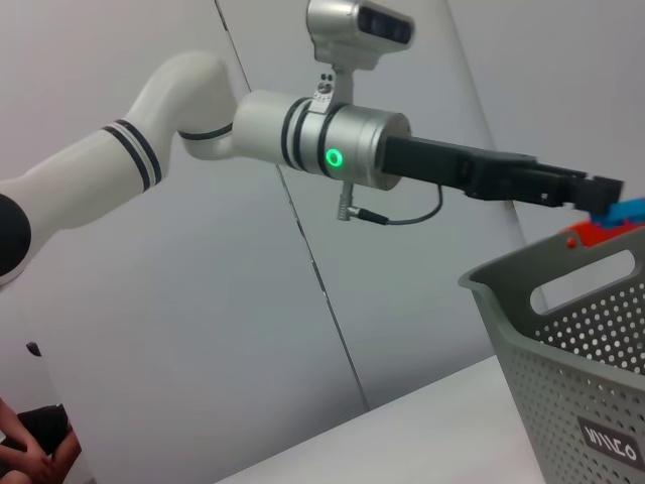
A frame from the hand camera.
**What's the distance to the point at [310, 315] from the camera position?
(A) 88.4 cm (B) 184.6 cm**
(A)

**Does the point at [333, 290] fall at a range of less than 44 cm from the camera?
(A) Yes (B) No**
(B)

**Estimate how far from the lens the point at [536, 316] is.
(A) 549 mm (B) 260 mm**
(A)

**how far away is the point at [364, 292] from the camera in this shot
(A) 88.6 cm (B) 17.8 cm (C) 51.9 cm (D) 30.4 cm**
(A)

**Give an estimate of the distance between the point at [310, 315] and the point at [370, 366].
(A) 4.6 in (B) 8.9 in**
(A)

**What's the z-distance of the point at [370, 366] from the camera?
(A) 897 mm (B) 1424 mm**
(A)

